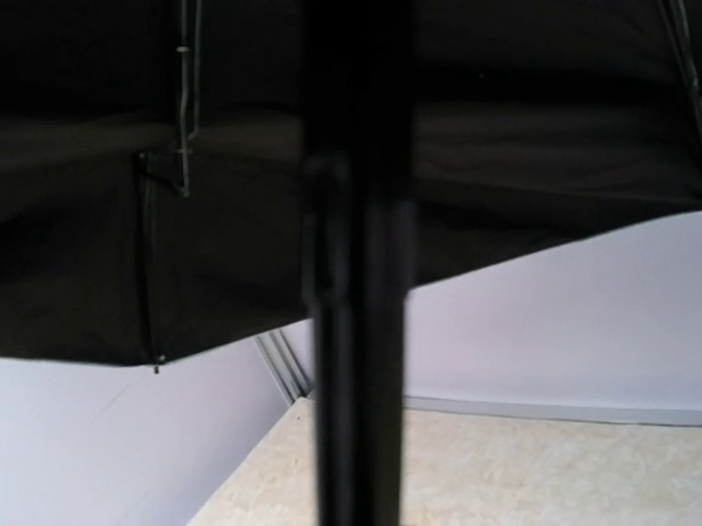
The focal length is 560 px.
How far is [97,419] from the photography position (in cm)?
63.9

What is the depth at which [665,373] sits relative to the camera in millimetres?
520

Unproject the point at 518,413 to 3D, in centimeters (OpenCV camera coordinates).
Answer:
(20.2, 17.6, 62.5)

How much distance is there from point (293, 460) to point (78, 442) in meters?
0.273

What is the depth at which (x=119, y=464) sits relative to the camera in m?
0.654

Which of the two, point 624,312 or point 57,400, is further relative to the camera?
point 57,400

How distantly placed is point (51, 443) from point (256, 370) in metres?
0.329

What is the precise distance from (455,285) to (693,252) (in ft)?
0.821

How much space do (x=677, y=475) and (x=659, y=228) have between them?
0.758ft

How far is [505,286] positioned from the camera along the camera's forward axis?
57.5 cm

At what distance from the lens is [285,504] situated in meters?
0.638

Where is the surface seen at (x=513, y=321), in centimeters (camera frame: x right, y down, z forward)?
(18.3, 6.3, 59.2)

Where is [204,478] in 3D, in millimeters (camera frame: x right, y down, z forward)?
(-199, 304, 750)

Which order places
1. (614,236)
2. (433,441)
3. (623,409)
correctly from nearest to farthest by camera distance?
1. (614,236)
2. (623,409)
3. (433,441)

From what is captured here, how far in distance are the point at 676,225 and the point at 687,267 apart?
44mm

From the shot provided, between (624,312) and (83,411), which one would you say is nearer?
(624,312)

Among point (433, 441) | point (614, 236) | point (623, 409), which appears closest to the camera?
point (614, 236)

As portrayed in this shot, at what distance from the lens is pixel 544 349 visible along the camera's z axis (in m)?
0.588

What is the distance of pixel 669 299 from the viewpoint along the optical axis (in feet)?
1.575

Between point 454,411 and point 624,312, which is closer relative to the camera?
point 624,312

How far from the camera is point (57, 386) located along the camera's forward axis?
0.605 metres

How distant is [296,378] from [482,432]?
1.127ft

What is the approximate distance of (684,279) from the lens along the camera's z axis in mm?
462
